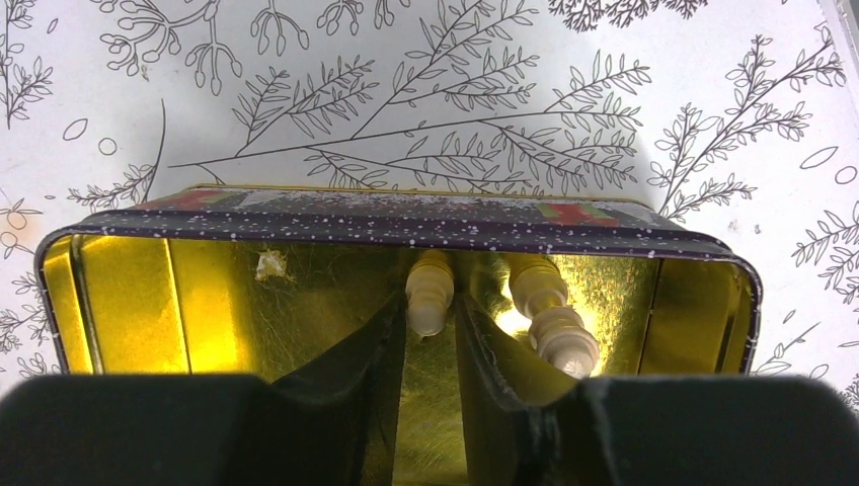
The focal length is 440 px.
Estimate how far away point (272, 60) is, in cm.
13.6
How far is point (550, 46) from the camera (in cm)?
13.2
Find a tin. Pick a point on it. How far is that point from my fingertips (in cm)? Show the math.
Where the fingertips would meet: at (431, 302), depth: about 14.9 cm
Tin: at (222, 278), depth: about 15.6 cm
Ahead = object depth - fingertip depth = 15.6 - 14.9 = 0.7 cm
Right of the fingertips: about -7.5 cm
Down from the fingertips: about -0.7 cm
Total distance = sqrt(ahead^2 + right^2 + down^2) = sqrt(0.7^2 + (-7.5)^2 + (-0.7)^2) = 7.6 cm
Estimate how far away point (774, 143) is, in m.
0.14
